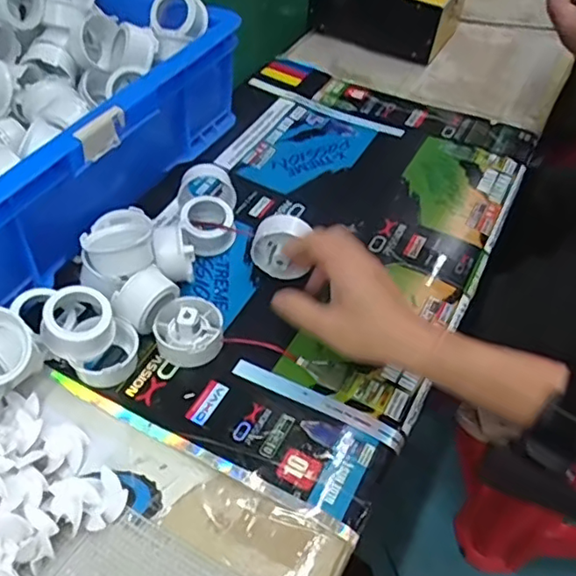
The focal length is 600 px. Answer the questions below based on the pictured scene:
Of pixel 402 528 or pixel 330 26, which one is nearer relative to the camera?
pixel 330 26

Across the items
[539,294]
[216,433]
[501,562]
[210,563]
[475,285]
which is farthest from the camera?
[501,562]

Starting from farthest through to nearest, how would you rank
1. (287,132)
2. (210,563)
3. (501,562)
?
(501,562) > (287,132) > (210,563)

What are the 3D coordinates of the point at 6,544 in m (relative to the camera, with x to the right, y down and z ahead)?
(-0.167, 0.152, 0.343)

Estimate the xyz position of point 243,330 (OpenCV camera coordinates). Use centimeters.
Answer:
(-3.9, 3.7, 52.2)

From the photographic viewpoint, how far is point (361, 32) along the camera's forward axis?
81.6 centimetres

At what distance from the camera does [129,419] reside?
1.420 feet

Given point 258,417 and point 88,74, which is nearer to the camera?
point 258,417

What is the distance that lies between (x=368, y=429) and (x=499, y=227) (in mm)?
280

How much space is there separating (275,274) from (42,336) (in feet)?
0.659

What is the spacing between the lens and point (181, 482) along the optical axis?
0.401 metres

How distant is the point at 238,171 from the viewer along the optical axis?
63.5 centimetres

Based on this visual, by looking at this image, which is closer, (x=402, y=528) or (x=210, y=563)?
(x=210, y=563)

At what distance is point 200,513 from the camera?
0.389 m

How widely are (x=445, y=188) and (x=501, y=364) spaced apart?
0.894 feet

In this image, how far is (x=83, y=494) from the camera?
377 mm

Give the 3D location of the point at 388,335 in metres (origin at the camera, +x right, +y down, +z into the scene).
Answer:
(0.070, 0.033, 0.417)

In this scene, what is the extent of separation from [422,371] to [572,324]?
43.5 centimetres

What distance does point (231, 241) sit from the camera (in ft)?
1.789

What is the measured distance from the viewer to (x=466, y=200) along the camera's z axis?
0.610m

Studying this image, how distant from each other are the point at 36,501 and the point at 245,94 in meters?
0.524

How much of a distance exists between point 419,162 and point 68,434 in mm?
452

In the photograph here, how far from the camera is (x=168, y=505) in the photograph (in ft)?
1.280
